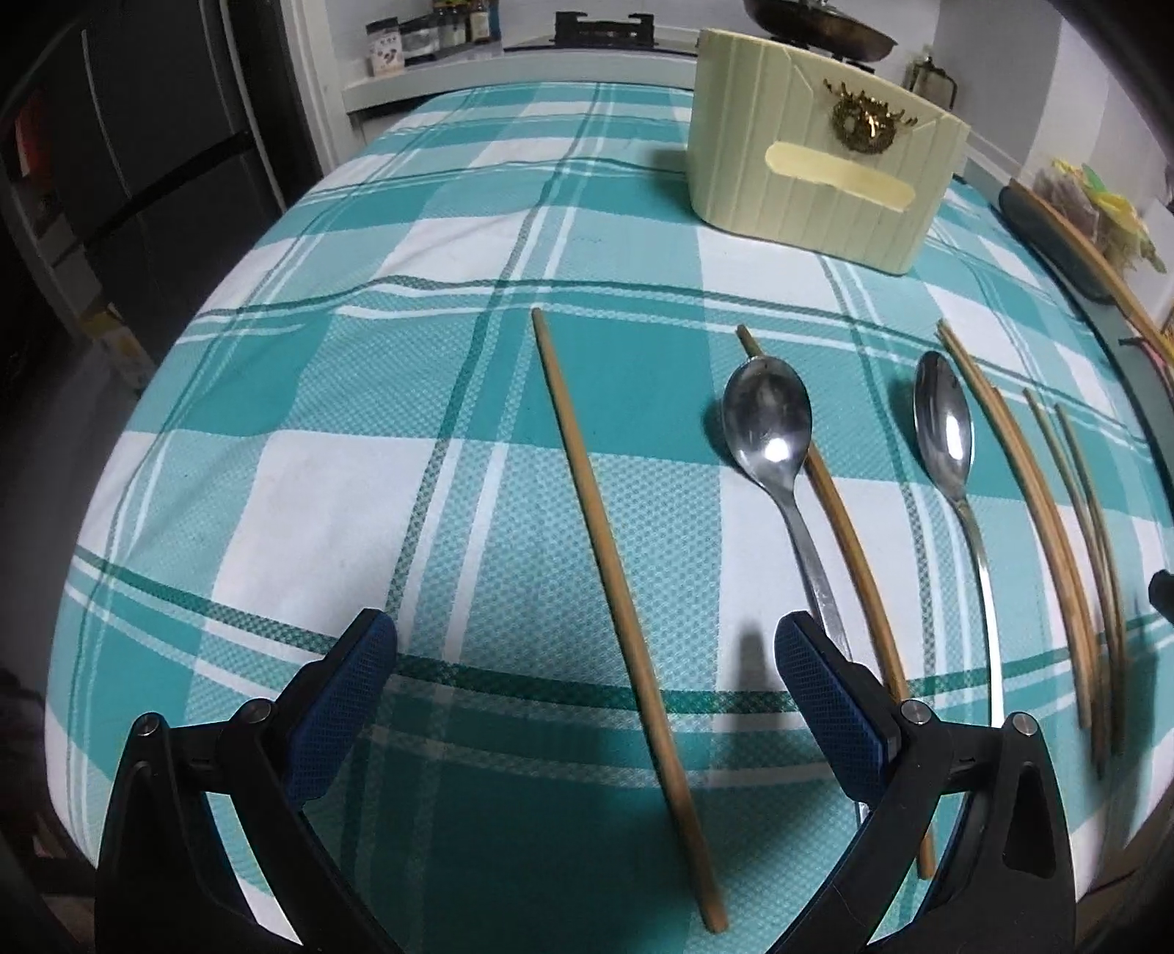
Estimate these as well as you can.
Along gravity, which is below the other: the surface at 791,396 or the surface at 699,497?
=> The surface at 699,497
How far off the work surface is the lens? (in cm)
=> 12.8 cm
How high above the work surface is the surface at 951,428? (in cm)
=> 1.7 cm
